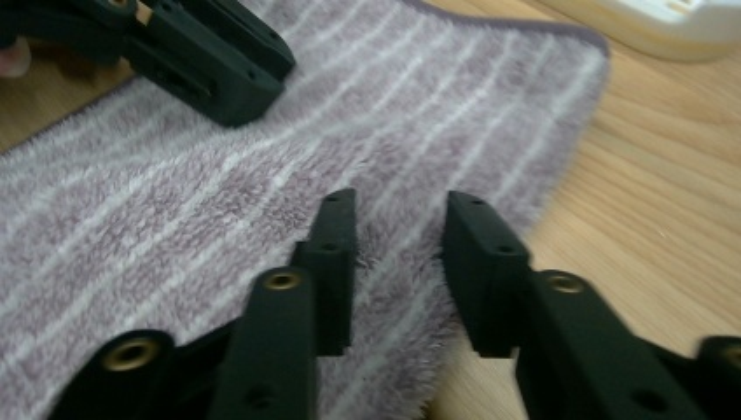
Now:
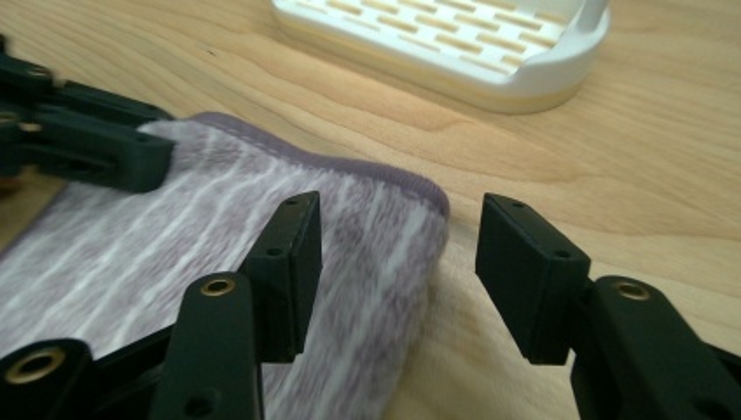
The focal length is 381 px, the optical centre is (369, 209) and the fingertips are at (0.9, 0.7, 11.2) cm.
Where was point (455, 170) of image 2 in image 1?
[608, 94]
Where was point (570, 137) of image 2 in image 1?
[721, 89]
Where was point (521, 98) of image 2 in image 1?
[685, 43]
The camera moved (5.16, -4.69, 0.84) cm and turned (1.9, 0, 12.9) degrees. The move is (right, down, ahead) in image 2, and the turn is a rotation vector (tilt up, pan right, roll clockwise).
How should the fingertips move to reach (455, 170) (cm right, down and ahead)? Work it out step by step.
In image 1: (608, 94)
Lens distortion: small
Corrected for the turn = (608, 94) rotated by (-1.9, 0, -12.9) degrees = (575, 58)
Disparity in x = 575 − 455 = 120 px
Pixels from centre = 575 − 369 = 206 px
Depth = (focal length × move right − pixels from centre × move ahead) / disparity = (381 × 5.16 − 206 × 0.84) / 120 = (1965.96 − 173.04) / 120 = 1792.92 / 120 = 14.9 cm
Right of the camera = (x − centre x) × depth / focal length = (455 − 369) × 14.9 / 381 = 3.4 cm
Down from the camera = (y − centre y) × depth / focal length = (170 − 209) × 14.9 / 381 = -1.5 cm
Offset = (right, down, depth) − fingertips = (3.4, -1.5, 14.9) − (0.9, 0.7, 11.2) = (2.5, -2.2, 3.7) cm
Between the fingers? no
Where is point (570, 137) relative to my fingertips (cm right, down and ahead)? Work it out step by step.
In image 1: (721, 89)
Lens distortion: small
Corrected for the turn = (721, 89) rotated by (-1.9, 0, -12.9) degrees = (683, 28)
Disparity in x = 683 − 570 = 113 px
Pixels from centre = 683 − 369 = 314 px
Depth = (focal length × move right − pixels from centre × move ahead) / disparity = (381 × 5.16 − 314 × 0.84) / 113 = (1965.96 − 263.76) / 113 = 1702.2 / 113 = 15.1 cm
Right of the camera = (x − centre x) × depth / focal length = (570 − 369) × 15.1 / 381 = 8.0 cm
Down from the camera = (y − centre y) × depth / focal length = (137 − 209) × 15.1 / 381 = -2.9 cm
Offset = (right, down, depth) − fingertips = (8.0, -2.9, 15.1) − (0.9, 0.7, 11.2) = (7.1, -3.6, 3.9) cm
Between the fingers? no
